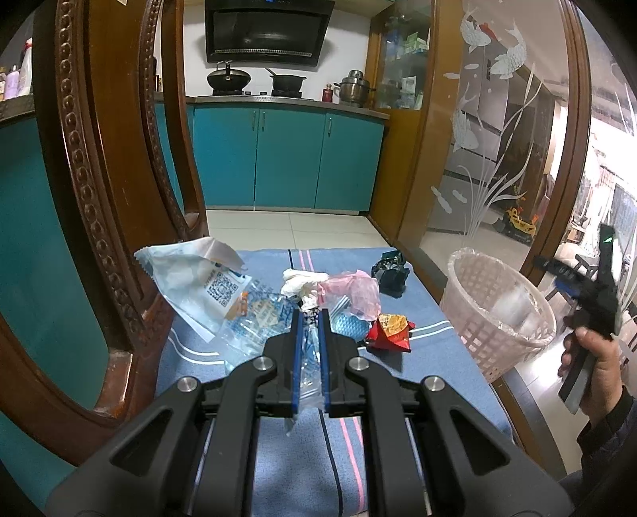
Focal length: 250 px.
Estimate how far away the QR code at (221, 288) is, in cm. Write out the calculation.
Physical size ≈ 1.3 cm
Endpoints: (210, 280), (232, 296)
Apparent size = √((232 - 210)² + (296 - 280)²) = 27 px
Distance = focal length · physical size / apparent size = 250 · 1.3 / 27 = 12.0 cm
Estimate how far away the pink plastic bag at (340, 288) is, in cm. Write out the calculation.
Physical size ≈ 8.5 cm
Endpoints: (318, 282), (379, 300)
Apparent size = √((379 - 318)² + (300 - 282)²) = 64 px
Distance = focal length · physical size / apparent size = 250 · 8.5 / 64 = 33.2 cm
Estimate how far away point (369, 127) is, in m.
1.430
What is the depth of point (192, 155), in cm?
33.7
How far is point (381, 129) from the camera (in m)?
1.446
